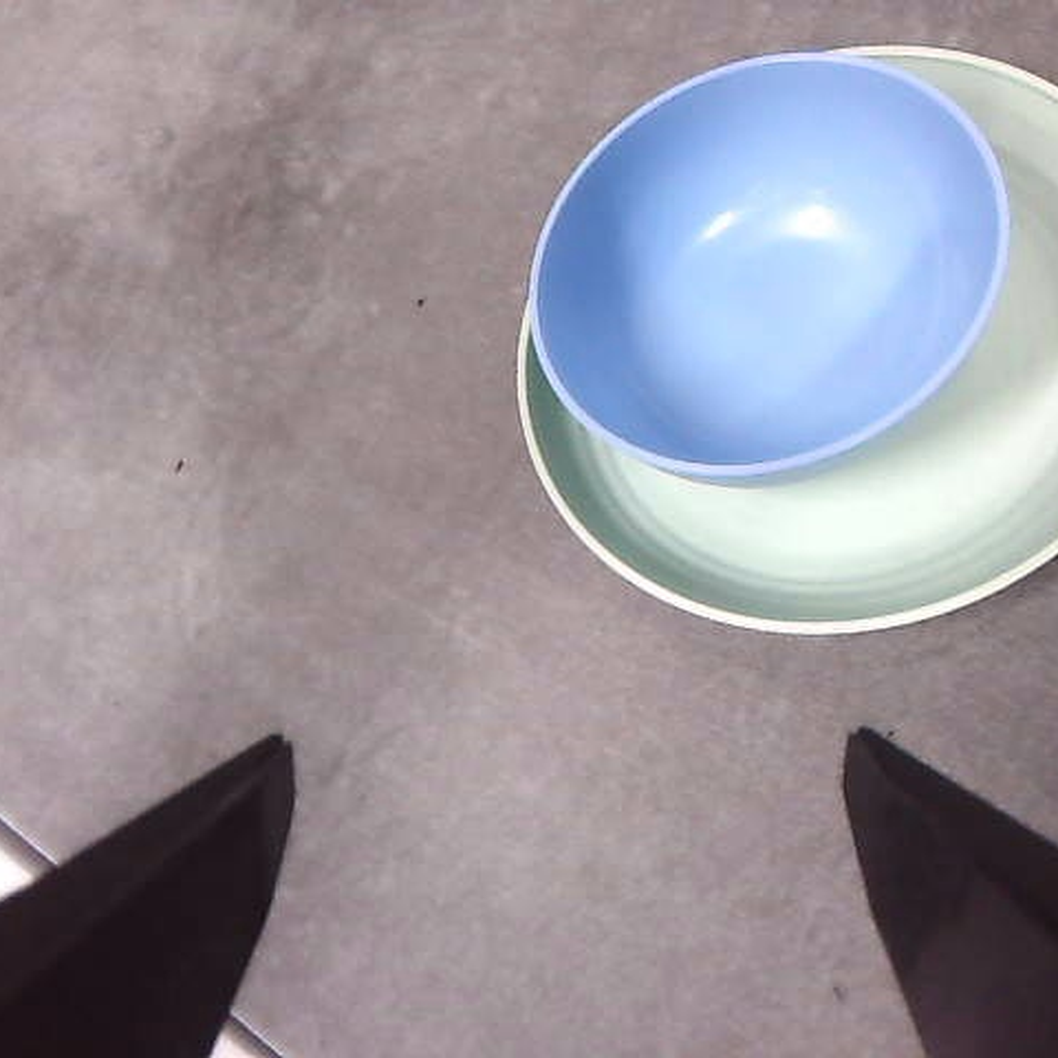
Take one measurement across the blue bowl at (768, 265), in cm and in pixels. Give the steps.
Physical size ≈ 13.6 cm
Edge pixels: (564, 400), (973, 128)
Size in pixels = √((973 − 564)² + (400 − 128)²) = 491 px
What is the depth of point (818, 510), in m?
0.316
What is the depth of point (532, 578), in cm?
34.3
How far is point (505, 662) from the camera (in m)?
0.336
